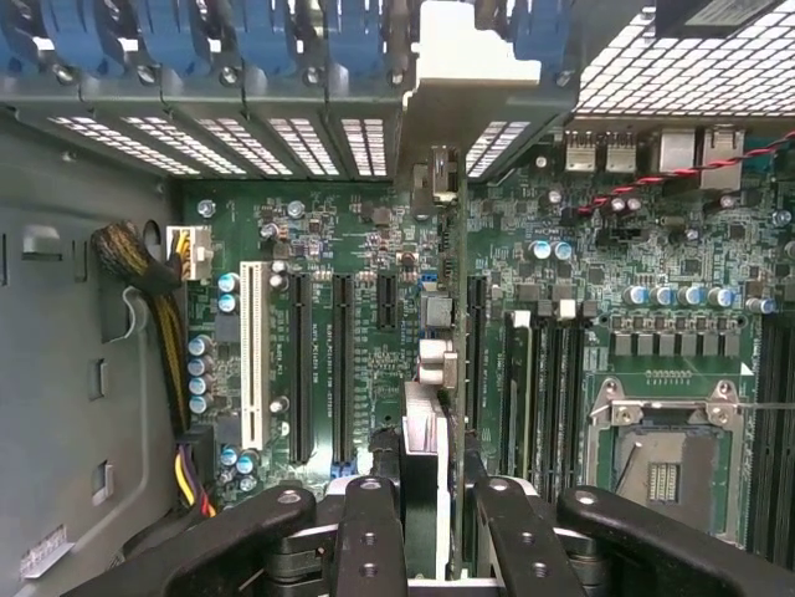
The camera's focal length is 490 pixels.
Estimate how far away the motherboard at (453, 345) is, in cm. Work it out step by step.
True size ~ 27.5 cm
Edge pixels: (193, 338), (773, 355)
Apparent size = sqrt((773 - 193)**2 + (355 - 338)**2) = 580 px
Depth = focal length * true size / apparent size = 490 * 27.5 / 580 = 23.2 cm
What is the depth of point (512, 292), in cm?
23.3
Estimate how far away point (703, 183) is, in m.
0.201
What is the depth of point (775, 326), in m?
0.232
